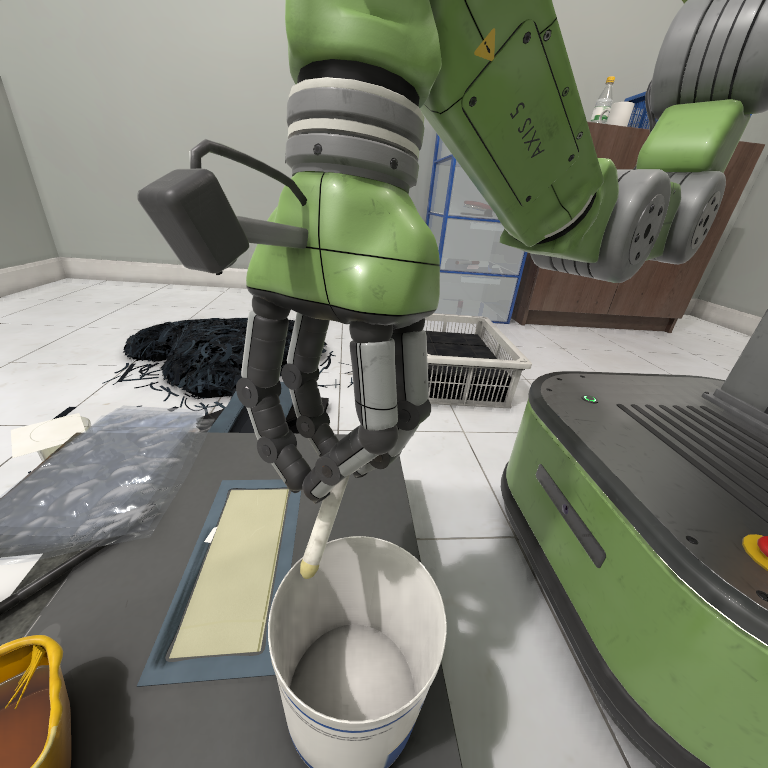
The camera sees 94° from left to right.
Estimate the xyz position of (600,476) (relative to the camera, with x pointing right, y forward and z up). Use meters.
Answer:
(0.222, 0.364, -0.095)

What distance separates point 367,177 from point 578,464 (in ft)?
1.29

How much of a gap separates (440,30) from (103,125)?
2.09 metres

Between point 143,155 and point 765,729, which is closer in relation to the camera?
point 765,729

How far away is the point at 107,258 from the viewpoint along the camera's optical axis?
177.7 centimetres

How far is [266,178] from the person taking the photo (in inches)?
66.14

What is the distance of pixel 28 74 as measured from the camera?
1.44 meters

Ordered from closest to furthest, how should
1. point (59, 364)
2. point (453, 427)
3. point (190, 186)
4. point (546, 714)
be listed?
1. point (190, 186)
2. point (546, 714)
3. point (453, 427)
4. point (59, 364)

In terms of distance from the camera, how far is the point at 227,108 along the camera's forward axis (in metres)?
1.55

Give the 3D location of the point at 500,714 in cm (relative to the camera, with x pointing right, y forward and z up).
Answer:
(12.5, 38.1, -35.5)

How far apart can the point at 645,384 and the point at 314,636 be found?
0.59m

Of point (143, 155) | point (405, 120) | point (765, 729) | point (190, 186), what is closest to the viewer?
point (190, 186)

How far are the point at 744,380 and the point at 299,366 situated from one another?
62.2 centimetres

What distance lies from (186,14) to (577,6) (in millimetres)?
1602

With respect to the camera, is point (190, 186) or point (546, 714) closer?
point (190, 186)

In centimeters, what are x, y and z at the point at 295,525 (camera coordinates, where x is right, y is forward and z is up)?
(-10.1, 40.3, -16.1)

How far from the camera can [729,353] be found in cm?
157.7

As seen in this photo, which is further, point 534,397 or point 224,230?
point 534,397

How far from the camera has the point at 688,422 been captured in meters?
0.47

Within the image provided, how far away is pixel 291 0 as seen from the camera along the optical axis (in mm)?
122

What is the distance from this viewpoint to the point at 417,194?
1769 mm

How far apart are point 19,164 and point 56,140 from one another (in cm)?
18.5

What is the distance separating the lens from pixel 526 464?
51.2cm
